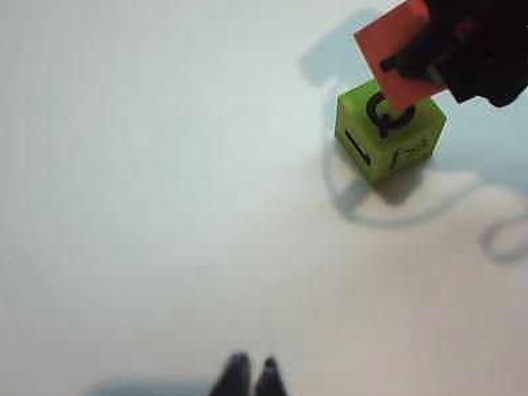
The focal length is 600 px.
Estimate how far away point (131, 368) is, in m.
0.364
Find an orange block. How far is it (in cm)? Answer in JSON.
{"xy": [390, 31], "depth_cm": 32.8}
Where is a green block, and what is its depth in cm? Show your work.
Position in the image: (384, 138)
Opposite edges: (345, 146), (433, 101)
Span in the image = √((433 - 345)² + (146 - 101)²) = 99 px
Actual span ≈ 6.7 cm
Distance from the camera = focal length × actual span / span in the image = 600 × 6.7 / 99 = 40.6 cm
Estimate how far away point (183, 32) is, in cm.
48.5
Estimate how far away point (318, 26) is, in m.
0.487
